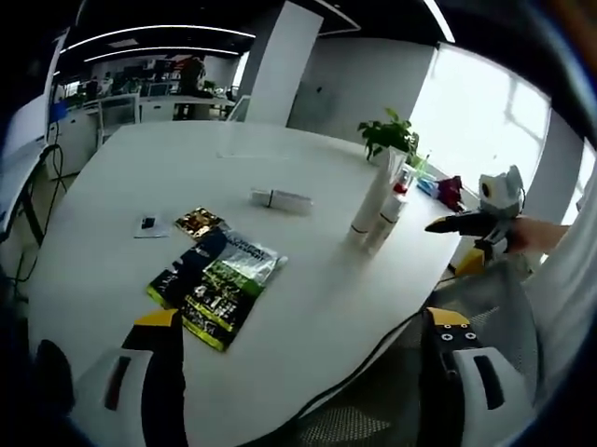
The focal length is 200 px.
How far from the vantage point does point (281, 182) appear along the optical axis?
1.581 ft

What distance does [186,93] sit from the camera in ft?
7.463

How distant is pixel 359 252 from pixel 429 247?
0.269 metres

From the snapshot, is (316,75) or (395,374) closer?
(395,374)

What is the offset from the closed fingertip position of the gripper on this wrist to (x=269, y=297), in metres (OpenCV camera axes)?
(-0.038, 0.038, 0.098)

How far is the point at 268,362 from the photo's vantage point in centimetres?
15.7

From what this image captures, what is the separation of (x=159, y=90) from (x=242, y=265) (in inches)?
173.61

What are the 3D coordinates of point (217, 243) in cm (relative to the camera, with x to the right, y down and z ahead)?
(-12.0, 2.9, 26.2)

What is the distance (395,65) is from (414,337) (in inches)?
126.05

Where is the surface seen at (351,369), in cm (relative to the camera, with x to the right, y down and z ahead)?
(5.4, 16.1, 16.9)

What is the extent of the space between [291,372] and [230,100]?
12.537 feet

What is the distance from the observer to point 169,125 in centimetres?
70.6

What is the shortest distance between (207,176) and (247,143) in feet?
1.113

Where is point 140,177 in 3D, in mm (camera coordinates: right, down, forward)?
(-367, -104, 326)

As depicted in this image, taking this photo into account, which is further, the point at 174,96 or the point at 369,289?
the point at 174,96

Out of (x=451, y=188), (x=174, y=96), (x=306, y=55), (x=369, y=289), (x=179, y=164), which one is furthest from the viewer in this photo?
(x=306, y=55)

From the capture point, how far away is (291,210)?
1.266ft

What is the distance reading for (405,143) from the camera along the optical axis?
0.887 metres

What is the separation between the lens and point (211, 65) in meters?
3.833

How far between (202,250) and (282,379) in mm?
188

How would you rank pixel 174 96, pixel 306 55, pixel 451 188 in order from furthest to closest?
1. pixel 306 55
2. pixel 174 96
3. pixel 451 188

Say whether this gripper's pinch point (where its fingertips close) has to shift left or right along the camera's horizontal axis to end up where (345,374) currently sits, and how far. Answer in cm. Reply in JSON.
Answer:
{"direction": "right", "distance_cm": 4.9}

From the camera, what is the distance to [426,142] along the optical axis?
202.7 centimetres

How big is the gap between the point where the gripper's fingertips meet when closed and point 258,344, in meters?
0.096

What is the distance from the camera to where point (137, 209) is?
0.837 ft

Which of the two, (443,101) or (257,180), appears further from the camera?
(443,101)

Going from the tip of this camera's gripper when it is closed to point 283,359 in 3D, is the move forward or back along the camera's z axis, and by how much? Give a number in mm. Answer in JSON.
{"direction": "forward", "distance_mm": 40}
